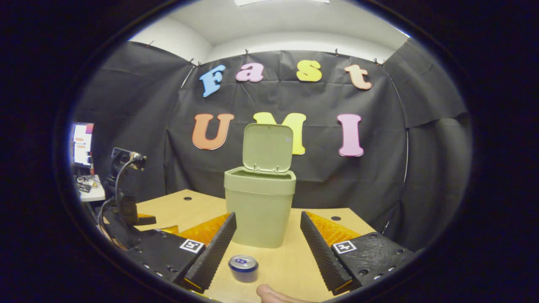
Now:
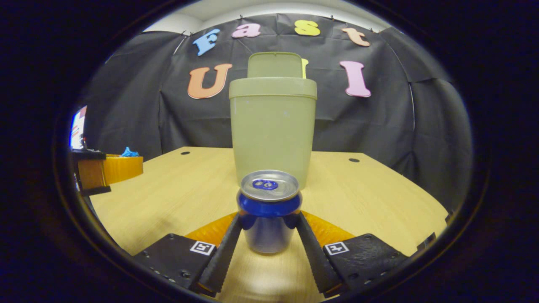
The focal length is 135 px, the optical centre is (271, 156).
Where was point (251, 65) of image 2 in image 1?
[247, 137]
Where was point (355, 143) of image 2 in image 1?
[342, 200]
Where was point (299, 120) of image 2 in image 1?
[275, 212]
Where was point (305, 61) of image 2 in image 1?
[303, 119]
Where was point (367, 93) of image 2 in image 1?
[360, 152]
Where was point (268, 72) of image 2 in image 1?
[261, 147]
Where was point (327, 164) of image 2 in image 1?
hidden
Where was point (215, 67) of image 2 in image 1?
[218, 116]
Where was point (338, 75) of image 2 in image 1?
[333, 133]
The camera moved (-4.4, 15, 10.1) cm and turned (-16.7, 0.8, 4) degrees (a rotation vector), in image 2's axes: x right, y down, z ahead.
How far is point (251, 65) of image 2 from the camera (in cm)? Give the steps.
Same point in image 1: (247, 137)
Lens distortion: too large to triangulate
Depth by eye ~ 37.6 cm
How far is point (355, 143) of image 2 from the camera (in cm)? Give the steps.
Same point in image 1: (342, 200)
Lens distortion: too large to triangulate
Depth by eye ~ 69.6 cm
